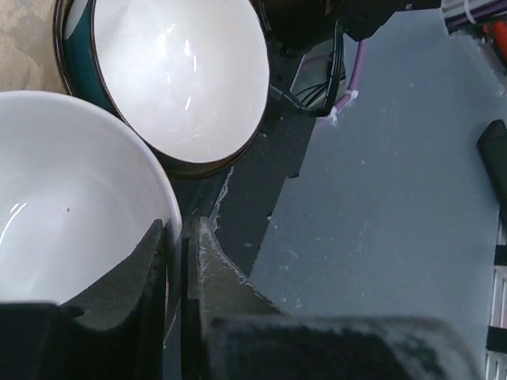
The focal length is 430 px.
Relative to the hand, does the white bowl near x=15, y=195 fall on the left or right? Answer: left
